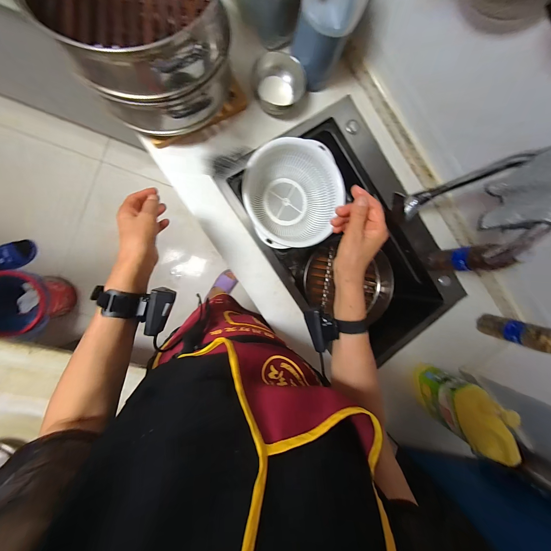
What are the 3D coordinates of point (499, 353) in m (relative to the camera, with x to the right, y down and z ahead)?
(0.630, 0.220, 0.681)

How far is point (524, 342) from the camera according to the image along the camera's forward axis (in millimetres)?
605

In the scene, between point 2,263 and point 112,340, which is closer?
point 112,340

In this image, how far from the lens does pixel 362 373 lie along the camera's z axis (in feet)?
1.190

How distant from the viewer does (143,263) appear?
35.2cm

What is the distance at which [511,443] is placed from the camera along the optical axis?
47.2 centimetres

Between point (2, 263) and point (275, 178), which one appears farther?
point (2, 263)

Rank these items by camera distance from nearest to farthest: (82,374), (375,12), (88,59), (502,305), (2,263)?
1. (82,374)
2. (88,59)
3. (375,12)
4. (502,305)
5. (2,263)

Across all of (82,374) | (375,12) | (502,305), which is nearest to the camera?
(82,374)

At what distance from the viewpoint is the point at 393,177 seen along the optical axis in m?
0.690

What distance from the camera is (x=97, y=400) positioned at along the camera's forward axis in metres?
0.311

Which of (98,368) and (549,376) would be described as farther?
(549,376)

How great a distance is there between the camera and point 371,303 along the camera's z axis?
872 mm

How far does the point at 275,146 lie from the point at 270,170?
0.061 metres

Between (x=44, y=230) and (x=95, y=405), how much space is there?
136.0cm

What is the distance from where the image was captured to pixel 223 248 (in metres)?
0.611

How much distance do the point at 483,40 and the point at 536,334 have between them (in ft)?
2.101

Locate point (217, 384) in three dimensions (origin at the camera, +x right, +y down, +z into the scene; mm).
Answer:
(-65, 122, 270)

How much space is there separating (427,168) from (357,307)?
20.74 inches

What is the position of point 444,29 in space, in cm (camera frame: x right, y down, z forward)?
(34.7, -50.5, 49.7)

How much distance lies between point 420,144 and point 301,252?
457mm

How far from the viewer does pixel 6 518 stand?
160mm

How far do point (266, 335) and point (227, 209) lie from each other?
0.329 meters
